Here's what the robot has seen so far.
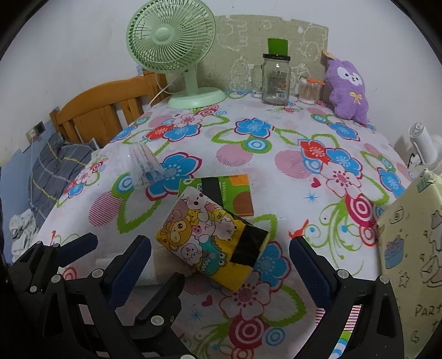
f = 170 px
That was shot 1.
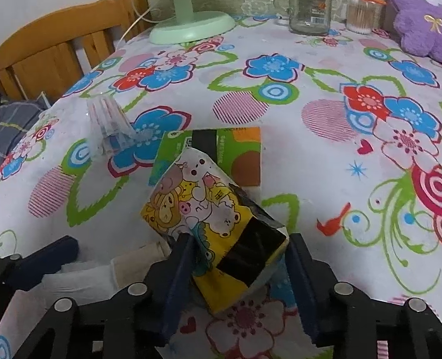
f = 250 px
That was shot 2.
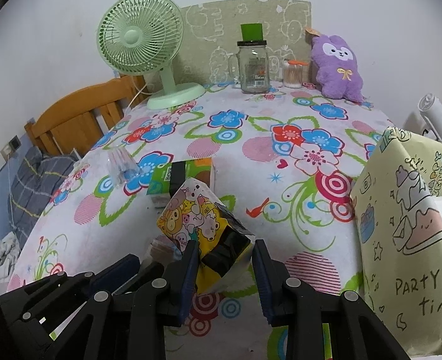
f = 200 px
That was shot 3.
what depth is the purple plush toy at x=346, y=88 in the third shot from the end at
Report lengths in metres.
0.303 m from the camera.
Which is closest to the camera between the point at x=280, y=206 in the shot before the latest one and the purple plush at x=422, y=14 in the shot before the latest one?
The point at x=280, y=206 in the shot before the latest one is closest.
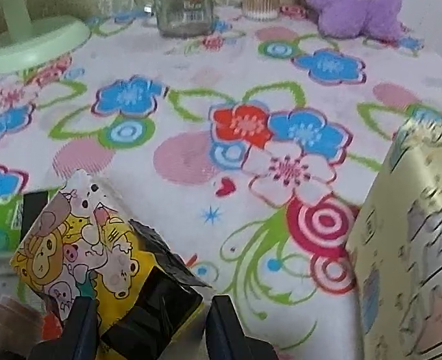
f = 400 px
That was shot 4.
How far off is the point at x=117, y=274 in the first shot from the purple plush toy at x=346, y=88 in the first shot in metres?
0.559 m
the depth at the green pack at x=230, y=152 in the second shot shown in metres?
Looks like 0.161 m.
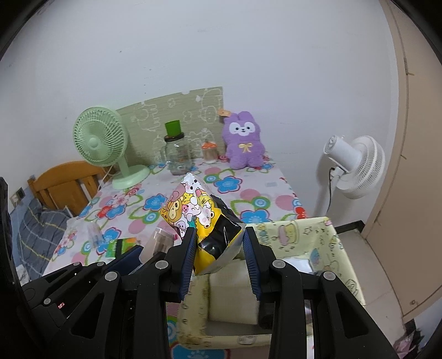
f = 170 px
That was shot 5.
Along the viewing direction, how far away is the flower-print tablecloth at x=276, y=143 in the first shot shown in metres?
Around 0.256 m.
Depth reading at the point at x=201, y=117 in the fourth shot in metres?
Somewhere near 0.343 m.
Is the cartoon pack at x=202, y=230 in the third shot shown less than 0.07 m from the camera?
No
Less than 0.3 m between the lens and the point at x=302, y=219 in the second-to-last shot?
Yes
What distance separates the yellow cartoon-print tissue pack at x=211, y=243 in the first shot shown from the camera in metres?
The yellow cartoon-print tissue pack at x=211, y=243 in the first shot shown sits about 0.116 m away.
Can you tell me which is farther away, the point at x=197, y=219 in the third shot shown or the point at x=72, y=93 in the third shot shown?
Looks like the point at x=72, y=93 in the third shot shown.
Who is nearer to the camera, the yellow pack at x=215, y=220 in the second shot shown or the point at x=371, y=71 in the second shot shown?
the yellow pack at x=215, y=220 in the second shot shown
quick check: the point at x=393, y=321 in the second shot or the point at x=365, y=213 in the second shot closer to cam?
The point at x=393, y=321 in the second shot is closest.
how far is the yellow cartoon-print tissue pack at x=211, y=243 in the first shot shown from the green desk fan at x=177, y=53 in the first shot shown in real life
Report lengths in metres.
It's about 0.377 m.
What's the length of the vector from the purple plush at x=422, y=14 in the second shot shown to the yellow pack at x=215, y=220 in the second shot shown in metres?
About 0.488 m apart.
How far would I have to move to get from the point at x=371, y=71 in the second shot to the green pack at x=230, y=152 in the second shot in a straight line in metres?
About 0.251 m, straight-line.
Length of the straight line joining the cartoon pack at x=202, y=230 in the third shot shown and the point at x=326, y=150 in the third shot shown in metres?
Around 0.220 m.
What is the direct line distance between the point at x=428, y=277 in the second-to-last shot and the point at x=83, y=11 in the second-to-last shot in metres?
Close to 0.638 m.
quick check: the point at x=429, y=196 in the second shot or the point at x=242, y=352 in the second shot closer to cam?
It's the point at x=242, y=352 in the second shot.
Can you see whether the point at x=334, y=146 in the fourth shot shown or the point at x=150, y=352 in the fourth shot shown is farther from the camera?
Looks like the point at x=334, y=146 in the fourth shot shown.
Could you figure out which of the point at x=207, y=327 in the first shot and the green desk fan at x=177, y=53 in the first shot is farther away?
It's the green desk fan at x=177, y=53 in the first shot.
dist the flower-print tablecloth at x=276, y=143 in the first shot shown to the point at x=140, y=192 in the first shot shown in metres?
Around 0.216 m, point to point.
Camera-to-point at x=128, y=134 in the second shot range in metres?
Somewhere near 0.215 m.
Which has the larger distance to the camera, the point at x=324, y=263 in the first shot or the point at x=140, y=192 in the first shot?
I'd go with the point at x=140, y=192 in the first shot.
